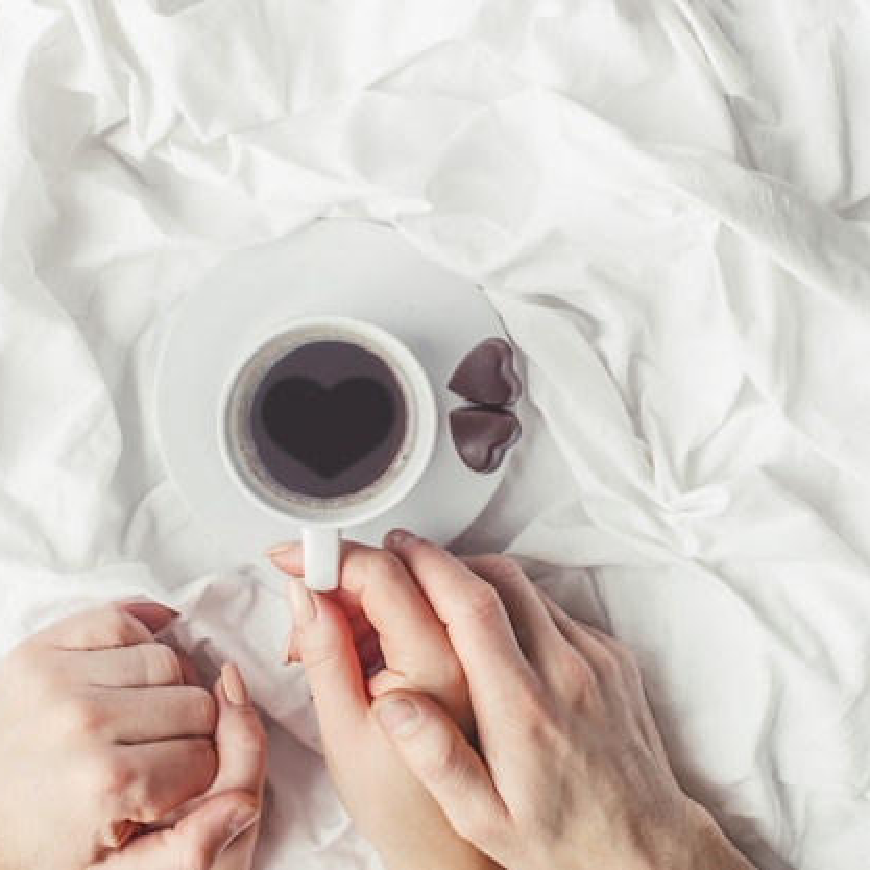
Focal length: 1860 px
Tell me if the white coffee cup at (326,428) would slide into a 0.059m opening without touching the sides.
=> No
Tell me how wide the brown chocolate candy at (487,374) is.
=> 0.027m
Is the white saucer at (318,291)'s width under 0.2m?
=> Yes
